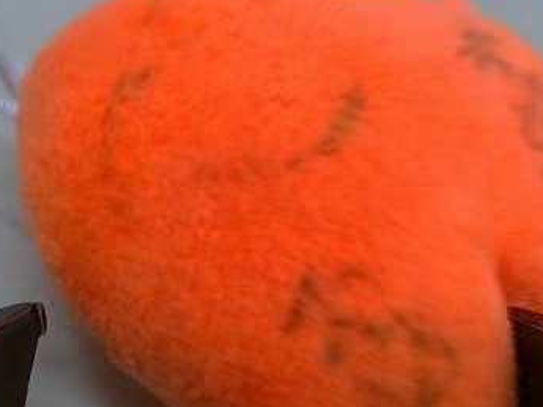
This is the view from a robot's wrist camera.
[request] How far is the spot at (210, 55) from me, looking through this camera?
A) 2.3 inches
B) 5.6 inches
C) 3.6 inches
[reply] C) 3.6 inches
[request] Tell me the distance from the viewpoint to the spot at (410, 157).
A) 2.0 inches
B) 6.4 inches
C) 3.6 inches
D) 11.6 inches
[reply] C) 3.6 inches
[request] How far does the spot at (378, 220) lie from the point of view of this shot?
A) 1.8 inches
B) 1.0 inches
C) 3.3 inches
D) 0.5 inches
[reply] C) 3.3 inches
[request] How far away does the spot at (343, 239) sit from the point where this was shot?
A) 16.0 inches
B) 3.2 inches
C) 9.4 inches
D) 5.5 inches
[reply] B) 3.2 inches
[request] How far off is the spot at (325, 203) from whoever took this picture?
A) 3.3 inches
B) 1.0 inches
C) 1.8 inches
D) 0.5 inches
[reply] A) 3.3 inches
